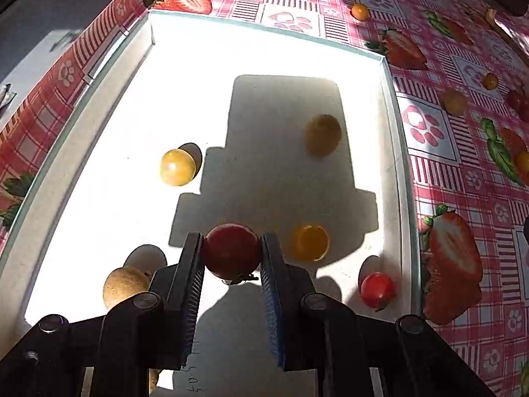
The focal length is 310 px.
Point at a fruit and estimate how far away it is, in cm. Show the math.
Pixel: (230, 253)
Edges: (207, 234), (255, 268)
Size in the image = √((255 - 207)² + (268 - 234)²) = 59 px
Physical size ≈ 2.3 cm
Distance from the camera = focal length · physical size / size in the image = 310 · 2.3 / 59 = 12.1 cm
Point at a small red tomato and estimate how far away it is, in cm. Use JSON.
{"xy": [379, 292], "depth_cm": 14.3}
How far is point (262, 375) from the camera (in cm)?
12.9
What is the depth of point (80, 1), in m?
1.405
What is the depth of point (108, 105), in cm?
21.5
